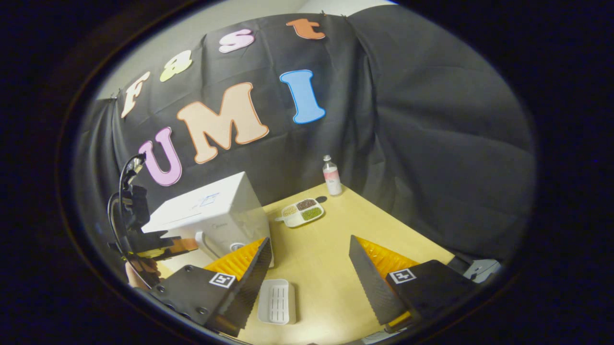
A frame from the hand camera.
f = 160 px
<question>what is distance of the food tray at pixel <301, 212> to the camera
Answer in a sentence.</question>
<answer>The camera is separated from the food tray at pixel <301, 212> by 0.572 metres.</answer>
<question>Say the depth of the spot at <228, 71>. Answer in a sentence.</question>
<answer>The range from the camera to the spot at <228, 71> is 0.458 metres.</answer>
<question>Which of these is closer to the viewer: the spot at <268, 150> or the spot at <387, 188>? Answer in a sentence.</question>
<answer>For the spot at <268, 150> versus the spot at <387, 188>, closer to the camera is the spot at <268, 150>.</answer>
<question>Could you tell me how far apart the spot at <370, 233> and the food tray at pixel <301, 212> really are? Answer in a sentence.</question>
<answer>The Euclidean distance from the spot at <370, 233> to the food tray at pixel <301, 212> measures 0.279 metres.</answer>
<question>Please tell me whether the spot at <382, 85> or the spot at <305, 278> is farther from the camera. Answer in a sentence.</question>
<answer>Looking at the spot at <382, 85> and the spot at <305, 278>, the one further back is the spot at <382, 85>.</answer>
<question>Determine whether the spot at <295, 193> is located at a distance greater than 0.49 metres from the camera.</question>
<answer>yes</answer>
